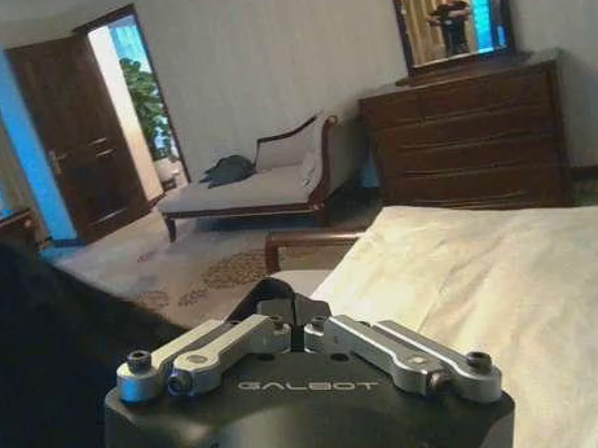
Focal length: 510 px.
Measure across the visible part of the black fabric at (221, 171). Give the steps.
Real span ~ 46.8 cm
Edges: (203, 176), (252, 164)
Span in pixels = sqrt((252 - 203)**2 + (176 - 164)**2) = 50 px
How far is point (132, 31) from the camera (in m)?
4.768
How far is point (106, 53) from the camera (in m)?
5.092
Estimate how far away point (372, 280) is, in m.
1.498
